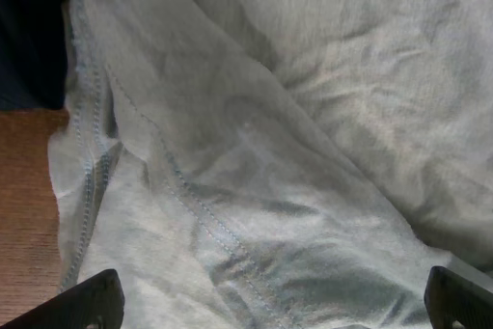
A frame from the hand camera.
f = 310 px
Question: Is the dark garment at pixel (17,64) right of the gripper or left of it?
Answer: left

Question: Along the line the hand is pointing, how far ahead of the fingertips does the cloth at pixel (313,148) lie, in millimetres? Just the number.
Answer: 41

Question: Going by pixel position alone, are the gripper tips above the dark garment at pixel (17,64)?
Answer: no

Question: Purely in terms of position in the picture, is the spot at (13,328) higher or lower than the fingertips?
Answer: lower

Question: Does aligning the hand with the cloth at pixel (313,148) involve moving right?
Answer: yes

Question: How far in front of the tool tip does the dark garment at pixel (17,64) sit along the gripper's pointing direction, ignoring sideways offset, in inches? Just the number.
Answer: 1.4

